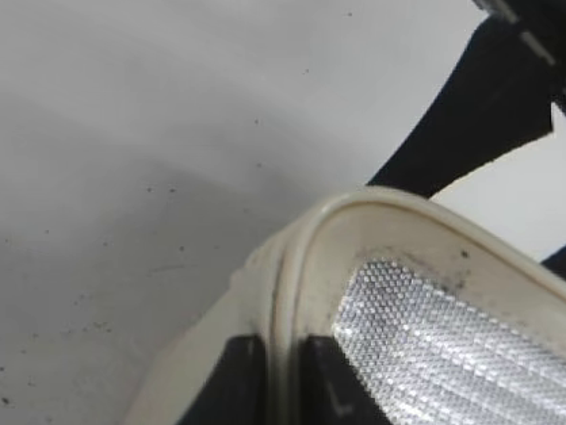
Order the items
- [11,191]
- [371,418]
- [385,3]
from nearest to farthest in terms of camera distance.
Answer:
1. [371,418]
2. [11,191]
3. [385,3]

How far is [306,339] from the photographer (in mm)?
116

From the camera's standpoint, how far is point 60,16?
0.775 feet

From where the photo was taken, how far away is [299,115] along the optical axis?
25.8 cm

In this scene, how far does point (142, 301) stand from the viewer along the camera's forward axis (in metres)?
0.229

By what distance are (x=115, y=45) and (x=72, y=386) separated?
4.74 inches

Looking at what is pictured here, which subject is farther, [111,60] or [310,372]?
[111,60]

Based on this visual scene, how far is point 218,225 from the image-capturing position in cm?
24.1

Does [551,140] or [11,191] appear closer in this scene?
[11,191]

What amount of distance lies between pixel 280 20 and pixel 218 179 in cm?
7.0

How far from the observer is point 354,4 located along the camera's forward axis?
0.901 ft

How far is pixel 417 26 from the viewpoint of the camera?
282 mm

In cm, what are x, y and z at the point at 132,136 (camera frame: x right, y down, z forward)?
(-5.4, -2.7, 23.7)

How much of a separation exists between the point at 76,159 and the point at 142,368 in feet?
0.248

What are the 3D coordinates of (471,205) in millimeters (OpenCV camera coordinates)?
(78, -3, 275)

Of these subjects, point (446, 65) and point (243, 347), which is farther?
point (446, 65)

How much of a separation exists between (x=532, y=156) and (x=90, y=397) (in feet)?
0.665

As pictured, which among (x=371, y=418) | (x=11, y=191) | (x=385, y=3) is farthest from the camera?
(x=385, y=3)

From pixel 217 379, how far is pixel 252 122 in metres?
0.164

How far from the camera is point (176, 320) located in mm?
231

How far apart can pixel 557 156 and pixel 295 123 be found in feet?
0.392

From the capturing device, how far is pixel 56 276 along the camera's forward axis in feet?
0.727

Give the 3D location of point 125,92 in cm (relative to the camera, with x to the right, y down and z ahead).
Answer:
(-5.7, -4.3, 23.9)
